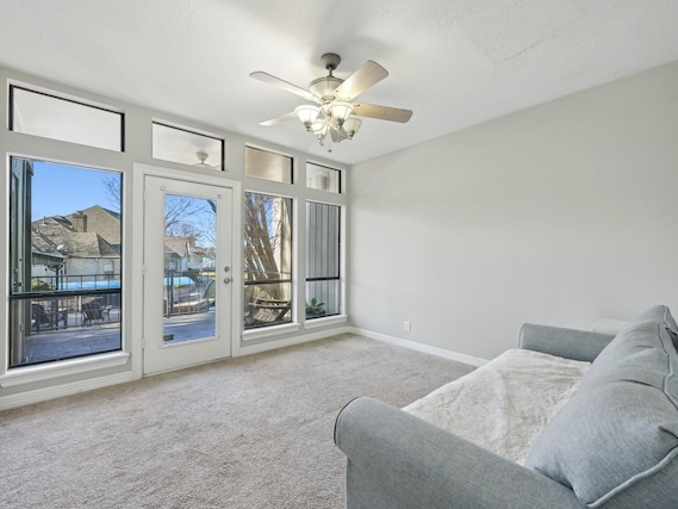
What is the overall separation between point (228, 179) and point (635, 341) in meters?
3.77

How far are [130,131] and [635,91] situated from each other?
175 inches

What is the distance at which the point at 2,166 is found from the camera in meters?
2.62

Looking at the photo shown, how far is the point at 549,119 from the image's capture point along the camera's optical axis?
3.14 m

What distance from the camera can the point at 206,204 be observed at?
3779 mm

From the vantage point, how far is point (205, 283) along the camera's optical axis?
3768mm

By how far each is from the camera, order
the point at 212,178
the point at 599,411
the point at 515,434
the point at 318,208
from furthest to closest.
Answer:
the point at 318,208 → the point at 212,178 → the point at 515,434 → the point at 599,411

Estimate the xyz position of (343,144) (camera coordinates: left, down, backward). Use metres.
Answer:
(-0.06, -1.41, -4.29)

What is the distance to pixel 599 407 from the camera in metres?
0.78

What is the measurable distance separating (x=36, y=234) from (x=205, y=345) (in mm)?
1828

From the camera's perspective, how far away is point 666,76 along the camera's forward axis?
8.32ft

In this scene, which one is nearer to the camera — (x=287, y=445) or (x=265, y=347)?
(x=287, y=445)

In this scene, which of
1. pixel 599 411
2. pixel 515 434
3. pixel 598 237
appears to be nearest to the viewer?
pixel 599 411

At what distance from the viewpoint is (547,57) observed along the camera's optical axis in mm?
2439

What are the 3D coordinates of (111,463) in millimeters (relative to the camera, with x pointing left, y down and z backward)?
(1329, 1217, -1963)

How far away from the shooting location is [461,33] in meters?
2.19

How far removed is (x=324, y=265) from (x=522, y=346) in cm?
318

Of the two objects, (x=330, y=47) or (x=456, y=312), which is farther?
(x=456, y=312)

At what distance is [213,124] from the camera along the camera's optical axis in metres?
3.70

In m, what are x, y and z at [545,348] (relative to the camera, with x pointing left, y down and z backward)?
(-1.39, 0.63, -2.24)

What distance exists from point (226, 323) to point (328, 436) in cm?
210

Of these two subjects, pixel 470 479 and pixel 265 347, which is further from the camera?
pixel 265 347

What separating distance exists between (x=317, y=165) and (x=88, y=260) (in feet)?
9.96
